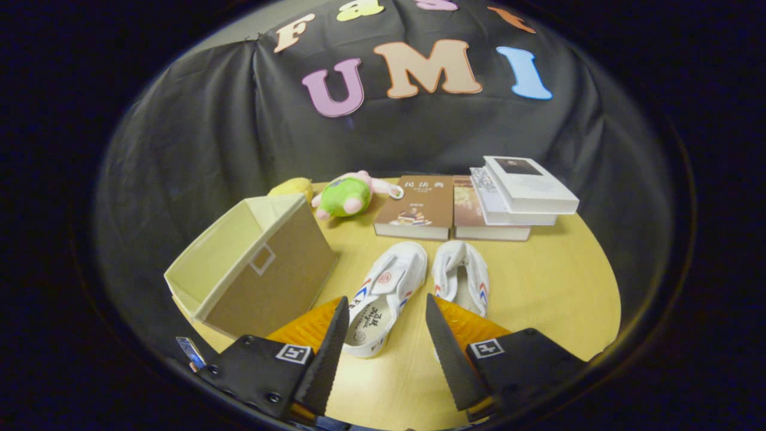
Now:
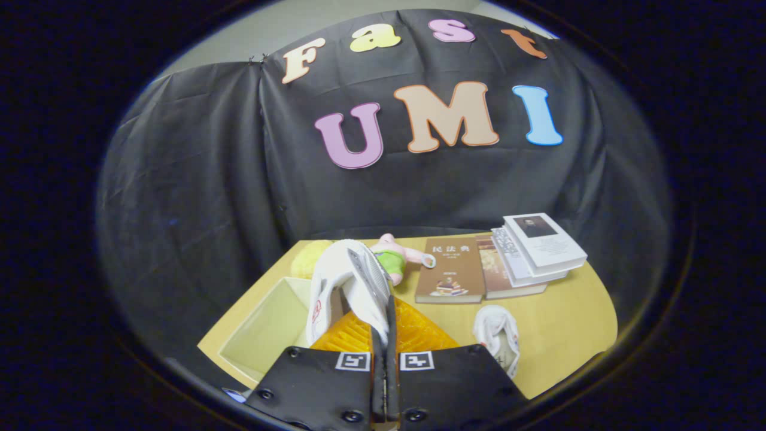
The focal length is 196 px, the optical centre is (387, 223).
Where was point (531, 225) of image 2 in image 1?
[512, 165]
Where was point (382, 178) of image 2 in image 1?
[363, 124]
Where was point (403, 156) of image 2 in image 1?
[383, 103]
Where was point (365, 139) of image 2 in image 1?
[347, 89]
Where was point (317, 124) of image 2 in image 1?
[304, 81]
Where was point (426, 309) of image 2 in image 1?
[385, 242]
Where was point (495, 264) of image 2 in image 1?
[469, 200]
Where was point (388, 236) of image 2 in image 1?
[362, 172]
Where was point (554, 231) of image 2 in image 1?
[539, 173]
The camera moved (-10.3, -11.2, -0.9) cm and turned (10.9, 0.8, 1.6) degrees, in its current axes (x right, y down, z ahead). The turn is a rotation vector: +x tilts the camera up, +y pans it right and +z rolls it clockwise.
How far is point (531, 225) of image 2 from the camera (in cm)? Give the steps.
In image 1: (512, 165)
Lens distortion: too large to triangulate
Estimated depth ≈ 49.0 cm
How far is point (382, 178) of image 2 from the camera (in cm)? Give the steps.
In image 1: (363, 124)
Lens distortion: too large to triangulate
Estimated depth ≈ 82.7 cm
